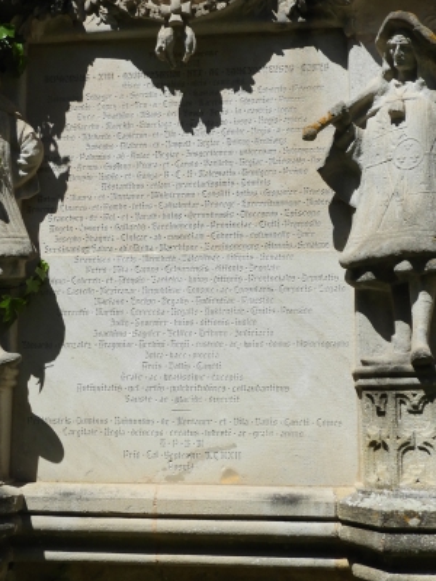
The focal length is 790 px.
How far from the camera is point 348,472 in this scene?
3824 millimetres

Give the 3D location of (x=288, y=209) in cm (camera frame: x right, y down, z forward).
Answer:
(36, -41, 402)

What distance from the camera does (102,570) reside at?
12.9 feet

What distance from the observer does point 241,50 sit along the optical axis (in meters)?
4.17

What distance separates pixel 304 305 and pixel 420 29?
140cm

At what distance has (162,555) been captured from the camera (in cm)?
379

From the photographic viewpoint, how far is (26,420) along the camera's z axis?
4051 mm

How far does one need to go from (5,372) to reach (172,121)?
155cm

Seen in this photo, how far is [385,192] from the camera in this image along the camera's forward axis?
144 inches

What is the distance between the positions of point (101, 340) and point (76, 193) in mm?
792

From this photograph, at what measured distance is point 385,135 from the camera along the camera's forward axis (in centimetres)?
371

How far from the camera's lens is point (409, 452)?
355 cm

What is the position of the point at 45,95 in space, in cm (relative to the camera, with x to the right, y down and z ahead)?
(-93, -106, 426)

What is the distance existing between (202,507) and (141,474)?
1.28 feet

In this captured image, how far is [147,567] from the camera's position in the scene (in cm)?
390

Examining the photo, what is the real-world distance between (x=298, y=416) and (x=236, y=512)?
0.55 metres

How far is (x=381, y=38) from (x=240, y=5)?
0.76 metres

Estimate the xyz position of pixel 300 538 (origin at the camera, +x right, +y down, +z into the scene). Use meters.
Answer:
(0.38, 1.14, 3.67)
